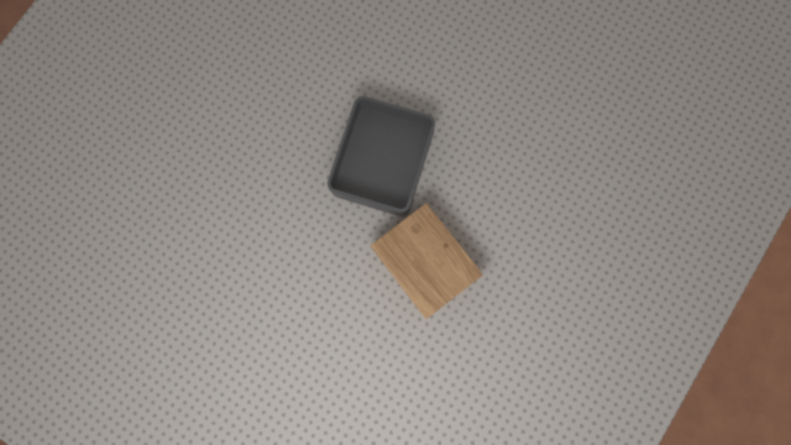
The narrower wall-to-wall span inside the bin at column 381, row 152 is 112mm.
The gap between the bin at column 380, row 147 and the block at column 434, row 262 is 10mm.
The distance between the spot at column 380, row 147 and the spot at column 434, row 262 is 195mm.
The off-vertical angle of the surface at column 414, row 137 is 90 degrees.
